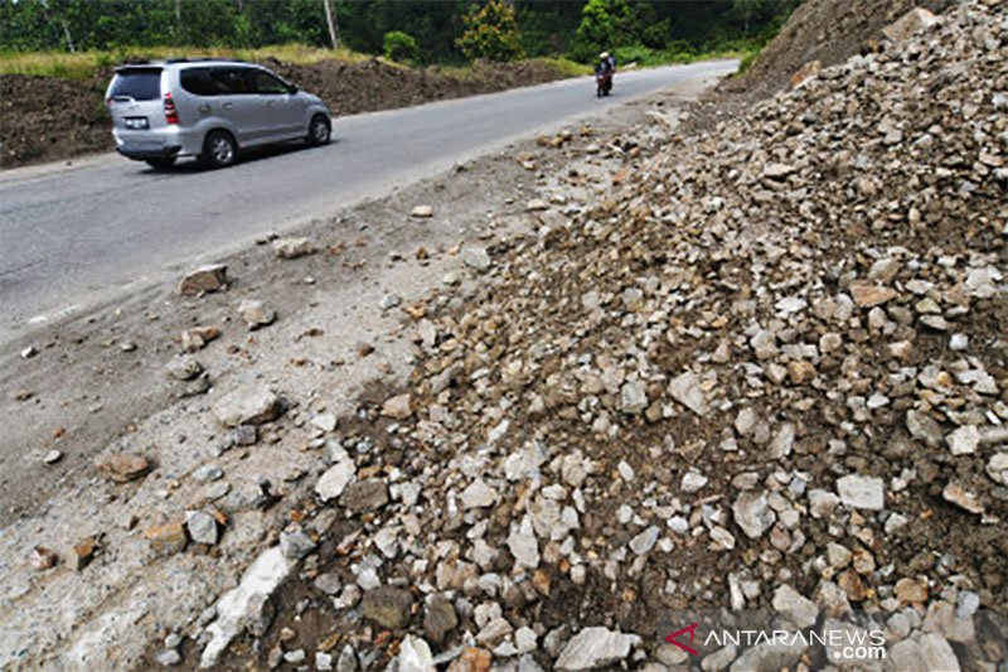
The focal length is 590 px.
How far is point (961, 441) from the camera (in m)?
2.380
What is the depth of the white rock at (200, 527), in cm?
292.4
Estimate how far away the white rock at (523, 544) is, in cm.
267.4
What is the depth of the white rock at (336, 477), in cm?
320.3
